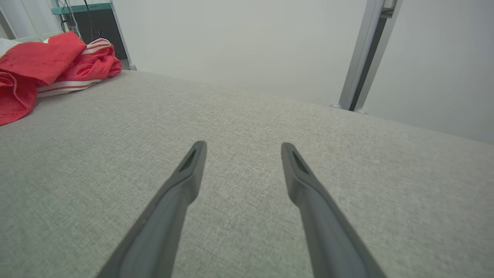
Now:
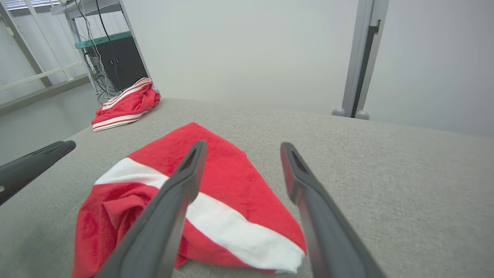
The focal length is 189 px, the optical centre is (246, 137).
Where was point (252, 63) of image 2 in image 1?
[243, 41]
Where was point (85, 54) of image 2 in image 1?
[63, 22]
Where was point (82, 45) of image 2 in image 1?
[59, 11]
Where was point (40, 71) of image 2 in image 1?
[13, 37]
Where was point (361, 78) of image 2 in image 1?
[364, 71]
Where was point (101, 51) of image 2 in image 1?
[78, 20]
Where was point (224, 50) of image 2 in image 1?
[211, 23]
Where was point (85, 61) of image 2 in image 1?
[62, 29]
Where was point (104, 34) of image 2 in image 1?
[83, 3]
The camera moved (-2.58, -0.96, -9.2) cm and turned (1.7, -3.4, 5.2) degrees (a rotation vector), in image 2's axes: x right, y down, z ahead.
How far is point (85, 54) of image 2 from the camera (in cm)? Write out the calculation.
In image 1: (63, 22)
Lens distortion: too large to triangulate
Depth ≈ 163.1 cm
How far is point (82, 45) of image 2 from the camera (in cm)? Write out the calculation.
In image 1: (59, 11)
Lens distortion: too large to triangulate
Depth ≈ 149.5 cm
